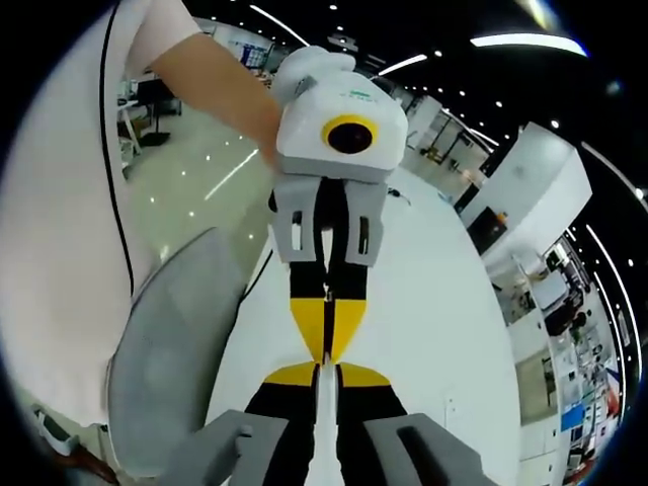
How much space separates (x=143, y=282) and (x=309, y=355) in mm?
337

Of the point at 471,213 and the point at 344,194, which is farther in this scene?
the point at 471,213

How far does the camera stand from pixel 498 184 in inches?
89.56

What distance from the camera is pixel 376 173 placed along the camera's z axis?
135 mm

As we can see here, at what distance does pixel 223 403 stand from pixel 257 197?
221.1 centimetres

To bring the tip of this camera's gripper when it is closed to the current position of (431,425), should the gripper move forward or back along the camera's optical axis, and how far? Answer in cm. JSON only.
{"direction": "back", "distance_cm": 8.1}

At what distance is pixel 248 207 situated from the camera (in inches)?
81.18

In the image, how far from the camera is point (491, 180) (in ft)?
8.006

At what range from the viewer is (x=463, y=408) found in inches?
16.80

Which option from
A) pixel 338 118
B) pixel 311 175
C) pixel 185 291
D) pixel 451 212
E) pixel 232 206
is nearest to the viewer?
pixel 338 118

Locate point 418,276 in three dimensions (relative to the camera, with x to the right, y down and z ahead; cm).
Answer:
(33.4, 6.2, 71.6)

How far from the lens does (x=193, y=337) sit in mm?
307

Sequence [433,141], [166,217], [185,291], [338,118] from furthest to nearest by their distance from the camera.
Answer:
[433,141] → [166,217] → [185,291] → [338,118]

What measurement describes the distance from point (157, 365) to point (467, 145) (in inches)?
289.25

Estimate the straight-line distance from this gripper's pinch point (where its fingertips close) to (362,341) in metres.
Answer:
0.380

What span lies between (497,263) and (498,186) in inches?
46.16

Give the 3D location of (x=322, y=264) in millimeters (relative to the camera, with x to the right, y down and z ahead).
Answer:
(-2, 3, 139)

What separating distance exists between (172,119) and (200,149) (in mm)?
1673

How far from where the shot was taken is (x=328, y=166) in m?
0.130

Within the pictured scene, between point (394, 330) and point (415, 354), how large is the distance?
9.5 centimetres

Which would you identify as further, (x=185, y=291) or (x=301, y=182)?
(x=185, y=291)

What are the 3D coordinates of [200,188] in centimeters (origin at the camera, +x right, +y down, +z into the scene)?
(-135.3, -77.0, 195.2)

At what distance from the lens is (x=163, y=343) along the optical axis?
0.235 metres

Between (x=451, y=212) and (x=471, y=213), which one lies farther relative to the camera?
(x=471, y=213)

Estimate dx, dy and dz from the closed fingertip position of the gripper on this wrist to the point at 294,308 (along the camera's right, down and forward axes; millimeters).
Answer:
(-31, -25, 3)

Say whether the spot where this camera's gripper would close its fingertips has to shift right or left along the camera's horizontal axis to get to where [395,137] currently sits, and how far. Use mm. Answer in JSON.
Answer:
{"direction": "right", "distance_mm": 29}

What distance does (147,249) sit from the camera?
0.842 feet
